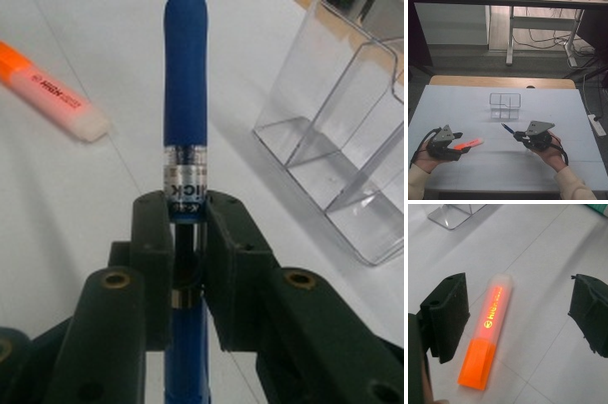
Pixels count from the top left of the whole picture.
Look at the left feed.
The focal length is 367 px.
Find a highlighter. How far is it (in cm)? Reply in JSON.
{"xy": [46, 90], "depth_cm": 25.1}
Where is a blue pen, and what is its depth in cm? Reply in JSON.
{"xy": [184, 83], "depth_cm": 9.5}
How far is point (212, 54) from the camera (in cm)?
33.5
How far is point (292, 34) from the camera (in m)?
0.39
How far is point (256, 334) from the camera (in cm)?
7.5
